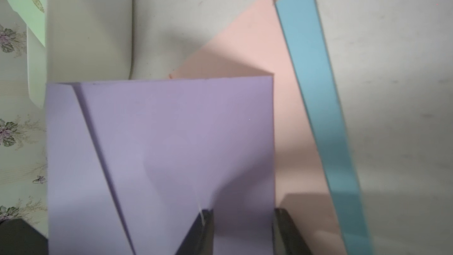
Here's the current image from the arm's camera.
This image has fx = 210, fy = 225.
Operator: What's the left-right and up-down distance between where the gripper is pointing and the light blue envelope at (318, 109)?
A: right: 1.2 inches, down: 1.8 inches
B: left: 1.2 inches, up: 1.8 inches
C: left: 1.2 inches, down: 1.8 inches
D: right: 1.2 inches, up: 1.8 inches
Robot: D
Operator: How far ahead of the fingertips is the light blue envelope at (318, 109), measured along the gripper's pointing direction?
Robot: 0.5 inches
